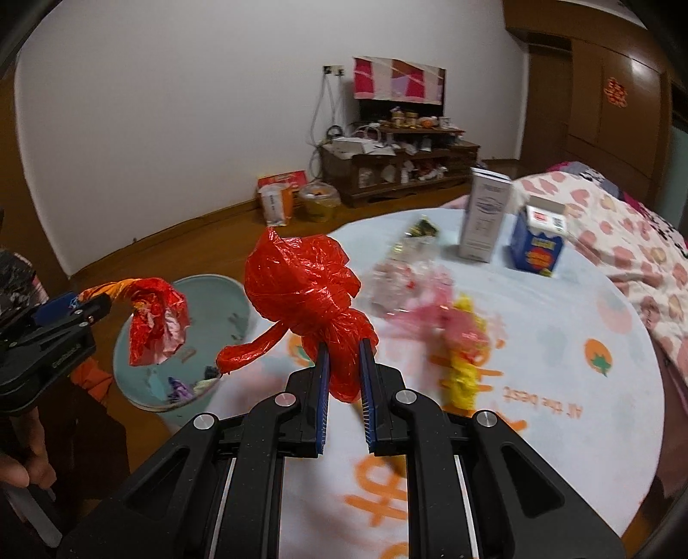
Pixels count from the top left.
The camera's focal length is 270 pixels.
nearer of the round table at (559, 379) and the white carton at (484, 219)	the round table
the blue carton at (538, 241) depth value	0.305 m
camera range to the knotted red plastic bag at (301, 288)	0.120 m
